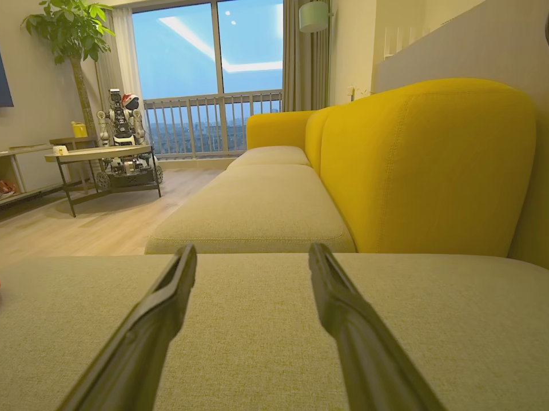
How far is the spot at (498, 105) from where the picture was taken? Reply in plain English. The estimated depth of the spot at (498, 105) from the camera is 57.4cm.
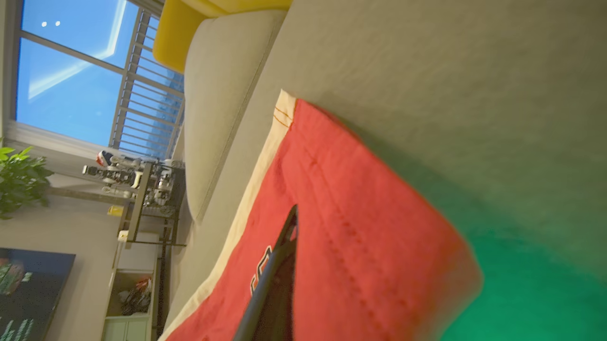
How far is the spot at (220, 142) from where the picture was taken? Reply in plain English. The estimated depth of the spot at (220, 142) from the camera is 52.6cm.
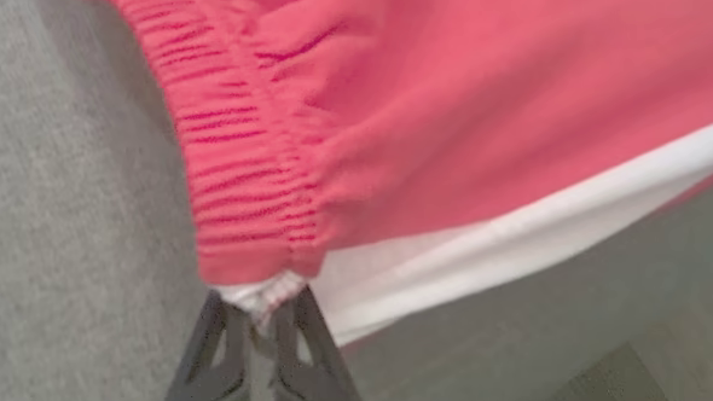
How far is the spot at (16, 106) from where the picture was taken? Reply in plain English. The estimated depth of the spot at (16, 106) from the camera is 13.1cm.
